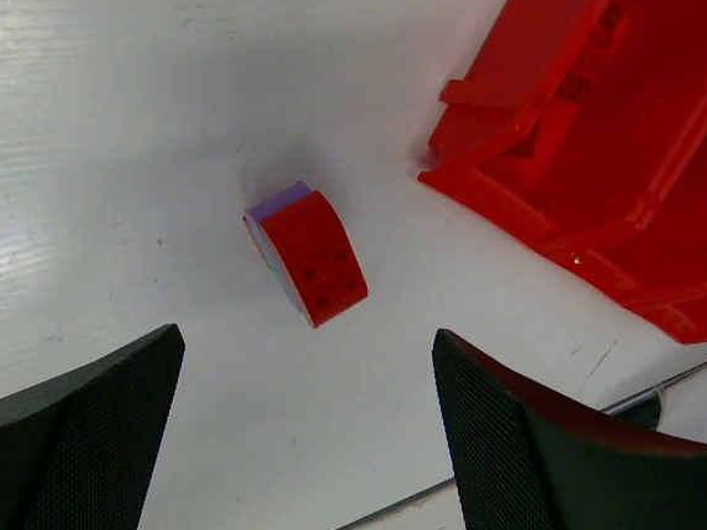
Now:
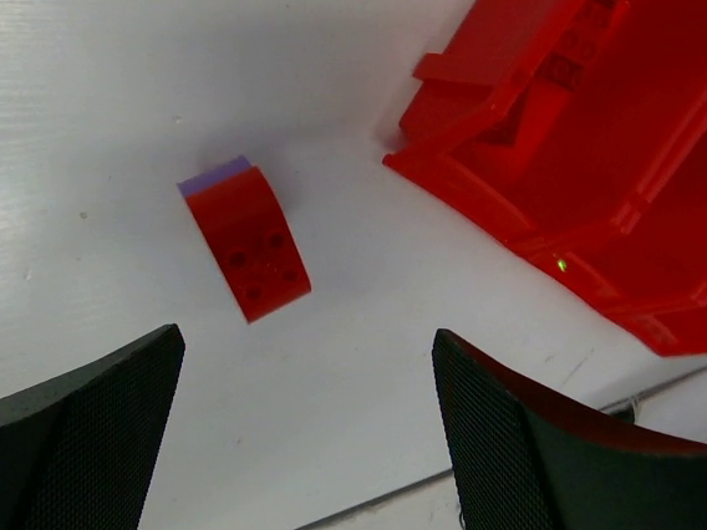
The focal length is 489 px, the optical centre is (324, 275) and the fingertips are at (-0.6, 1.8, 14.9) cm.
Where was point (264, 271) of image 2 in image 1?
[331, 281]
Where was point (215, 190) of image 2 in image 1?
[284, 214]
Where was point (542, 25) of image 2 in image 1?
[556, 54]
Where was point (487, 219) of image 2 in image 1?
[513, 224]
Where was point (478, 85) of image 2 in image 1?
[501, 107]
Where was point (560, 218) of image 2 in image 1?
[579, 219]
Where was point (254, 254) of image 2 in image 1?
[321, 267]
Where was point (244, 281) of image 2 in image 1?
[314, 291]
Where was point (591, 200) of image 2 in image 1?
[607, 201]
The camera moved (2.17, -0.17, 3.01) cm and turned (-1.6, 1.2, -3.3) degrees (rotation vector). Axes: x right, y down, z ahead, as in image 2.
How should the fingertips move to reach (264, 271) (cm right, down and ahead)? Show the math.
In image 1: (331, 281)
Lens distortion: small
Corrected for the turn = (331, 281) rotated by (1.6, -1.2, 3.3) degrees = (321, 267)
Parallax in x = 321 - 264 = 57 px
Pixels from centre = 321 - 324 = -3 px
Depth = (focal length · move right - pixels from centre · move ahead) / parallax = (489 · 2.17 - (-3) · 3.01) / 57 = (1061.13 - (-9.03)) / 57 = 1070.16 / 57 = 18.8 cm
Right of the camera = (x - centre x) · depth / focal length = (264 - 324) · 18.8 / 489 = -2.3 cm
Down from the camera = (y - centre y) · depth / focal length = (271 - 275) · 18.8 / 489 = -0.2 cm
Offset = (right, down, depth) - fingertips = (-2.3, -0.2, 18.8) - (-0.6, 1.8, 14.9) = (-1.7, -2.0, 3.9) cm
Between the fingers? no
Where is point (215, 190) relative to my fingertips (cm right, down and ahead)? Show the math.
In image 1: (284, 214)
Lens distortion: small
Corrected for the turn = (284, 214) rotated by (1.6, -1.2, 3.3) degrees = (277, 197)
Parallax in x = 277 - 215 = 62 px
Pixels from centre = 277 - 324 = -47 px
Depth = (focal length · move right - pixels from centre · move ahead) / parallax = (489 · 2.17 - (-47) · 3.01) / 62 = (1061.13 - (-141.47)) / 62 = 1202.6 / 62 = 19.4 cm
Right of the camera = (x - centre x) · depth / focal length = (215 - 324) · 19.4 / 489 = -4.3 cm
Down from the camera = (y - centre y) · depth / focal length = (190 - 275) · 19.4 / 489 = -3.4 cm
Offset = (right, down, depth) - fingertips = (-4.3, -3.4, 19.4) - (-0.6, 1.8, 14.9) = (-3.7, -5.2, 4.5) cm
Between the fingers? no
